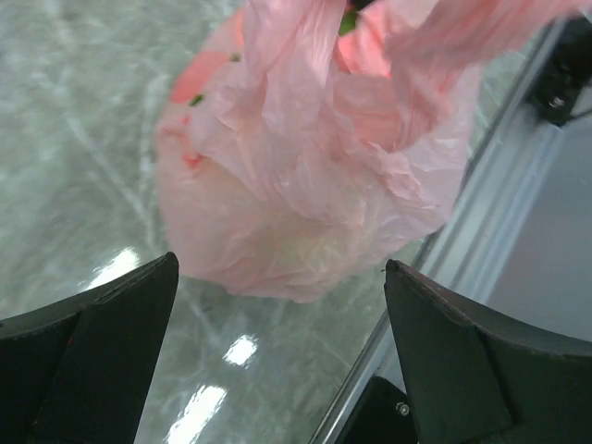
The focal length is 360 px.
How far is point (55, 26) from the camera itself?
312 millimetres

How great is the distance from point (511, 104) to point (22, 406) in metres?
0.559

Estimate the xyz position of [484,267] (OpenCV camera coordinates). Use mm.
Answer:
(216, 50, 410)

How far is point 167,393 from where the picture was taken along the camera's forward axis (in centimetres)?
29.1

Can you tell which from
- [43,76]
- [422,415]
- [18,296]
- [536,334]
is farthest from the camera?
[43,76]

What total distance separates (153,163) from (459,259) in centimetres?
33.3

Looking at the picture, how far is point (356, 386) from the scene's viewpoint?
34.0 cm

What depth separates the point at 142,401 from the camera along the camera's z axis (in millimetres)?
120

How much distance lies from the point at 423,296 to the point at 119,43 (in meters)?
0.350

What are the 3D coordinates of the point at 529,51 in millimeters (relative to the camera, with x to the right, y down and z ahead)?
(329, -242, 501)

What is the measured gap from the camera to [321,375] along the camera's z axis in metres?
0.333

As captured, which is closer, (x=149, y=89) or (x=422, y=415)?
(x=422, y=415)

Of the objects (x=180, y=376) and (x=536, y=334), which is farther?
(x=180, y=376)

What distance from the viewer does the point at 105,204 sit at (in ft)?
0.987

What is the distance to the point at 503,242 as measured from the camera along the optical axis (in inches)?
16.75

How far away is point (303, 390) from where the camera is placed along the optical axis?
326 mm

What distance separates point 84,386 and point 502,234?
45.4 cm
